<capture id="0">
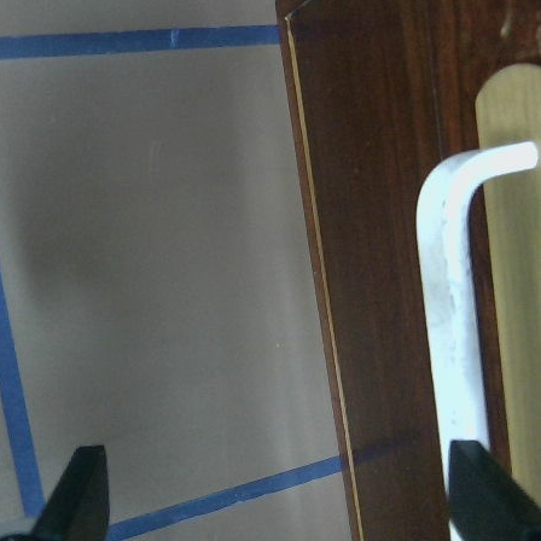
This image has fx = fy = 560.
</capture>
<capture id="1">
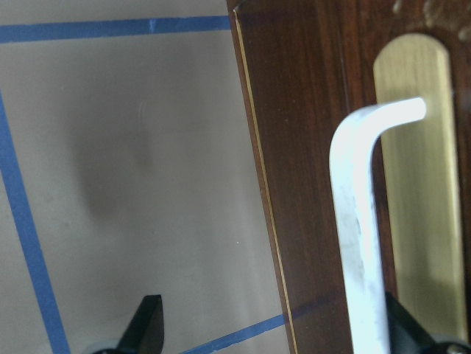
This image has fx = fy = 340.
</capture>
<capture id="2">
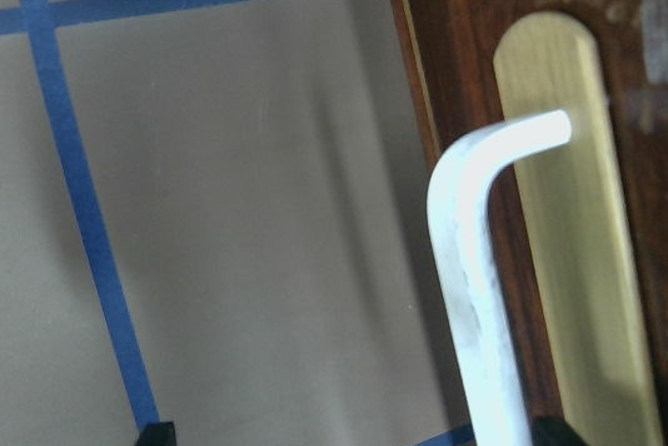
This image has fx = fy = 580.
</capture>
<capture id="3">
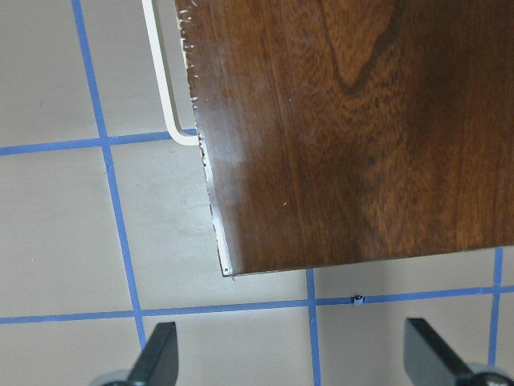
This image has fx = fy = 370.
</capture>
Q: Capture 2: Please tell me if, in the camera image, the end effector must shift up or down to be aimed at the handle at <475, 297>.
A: up
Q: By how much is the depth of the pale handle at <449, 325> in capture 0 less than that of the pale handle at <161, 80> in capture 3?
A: 5.9 inches
